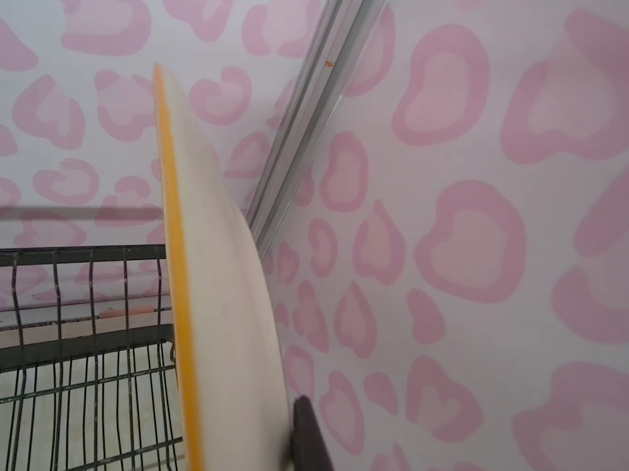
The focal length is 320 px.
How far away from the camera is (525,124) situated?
19.1 cm

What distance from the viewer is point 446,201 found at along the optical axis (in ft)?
0.753

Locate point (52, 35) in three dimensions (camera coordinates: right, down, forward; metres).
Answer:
(-0.188, -0.135, 0.202)

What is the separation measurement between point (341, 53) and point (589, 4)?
152mm

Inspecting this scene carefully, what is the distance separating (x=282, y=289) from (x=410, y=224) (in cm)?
21.5

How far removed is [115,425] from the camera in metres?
0.340

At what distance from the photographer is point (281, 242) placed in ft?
1.365

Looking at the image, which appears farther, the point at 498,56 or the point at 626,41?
the point at 498,56

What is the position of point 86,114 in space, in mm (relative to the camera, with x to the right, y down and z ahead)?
(-198, -99, 248)

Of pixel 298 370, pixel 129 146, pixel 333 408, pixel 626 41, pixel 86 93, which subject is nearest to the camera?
pixel 626 41

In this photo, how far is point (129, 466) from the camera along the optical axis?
0.324 metres

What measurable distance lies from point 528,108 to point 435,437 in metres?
0.207

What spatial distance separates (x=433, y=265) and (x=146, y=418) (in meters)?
0.364

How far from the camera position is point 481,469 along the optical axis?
0.219m

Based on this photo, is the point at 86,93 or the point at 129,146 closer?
the point at 86,93

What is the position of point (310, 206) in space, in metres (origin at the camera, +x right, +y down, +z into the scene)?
(-0.008, -0.029, 0.357)

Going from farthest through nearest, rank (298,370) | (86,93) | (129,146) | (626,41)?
(298,370) > (129,146) > (86,93) > (626,41)

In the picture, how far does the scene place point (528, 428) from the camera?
0.197 m

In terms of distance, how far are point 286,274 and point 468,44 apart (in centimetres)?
28.3

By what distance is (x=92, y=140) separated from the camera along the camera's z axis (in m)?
0.265

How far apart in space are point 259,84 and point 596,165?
24.3 centimetres

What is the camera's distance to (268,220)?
1.333ft

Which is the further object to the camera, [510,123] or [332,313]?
[332,313]
